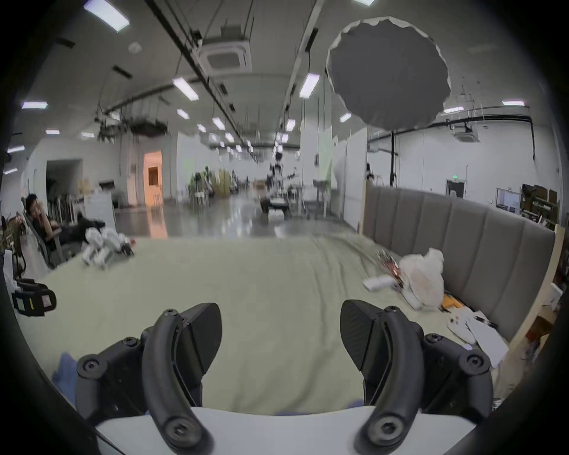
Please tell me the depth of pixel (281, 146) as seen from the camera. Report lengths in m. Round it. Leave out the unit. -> 6.9
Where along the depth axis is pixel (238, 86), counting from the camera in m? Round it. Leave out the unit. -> 4.8
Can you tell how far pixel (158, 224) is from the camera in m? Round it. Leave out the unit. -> 3.2
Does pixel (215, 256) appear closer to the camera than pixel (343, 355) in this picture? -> no
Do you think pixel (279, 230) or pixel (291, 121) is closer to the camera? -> pixel (279, 230)
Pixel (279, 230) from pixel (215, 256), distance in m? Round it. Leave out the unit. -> 2.3
